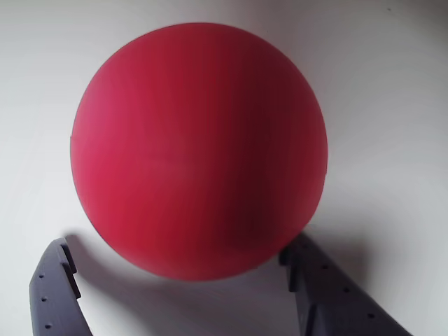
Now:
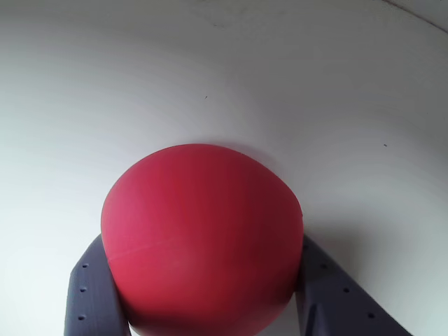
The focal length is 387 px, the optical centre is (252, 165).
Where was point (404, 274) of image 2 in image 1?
[415, 173]
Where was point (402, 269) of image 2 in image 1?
[412, 167]
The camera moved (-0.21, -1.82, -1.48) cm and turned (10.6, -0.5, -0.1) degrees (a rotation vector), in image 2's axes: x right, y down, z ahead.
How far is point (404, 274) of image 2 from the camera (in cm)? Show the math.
Match in image 1: (415, 173)
Lens distortion: too large to triangulate
Depth ≈ 14.2 cm
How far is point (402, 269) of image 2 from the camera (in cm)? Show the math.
Match in image 1: (412, 167)
Lens distortion: too large to triangulate
Depth ≈ 14.3 cm
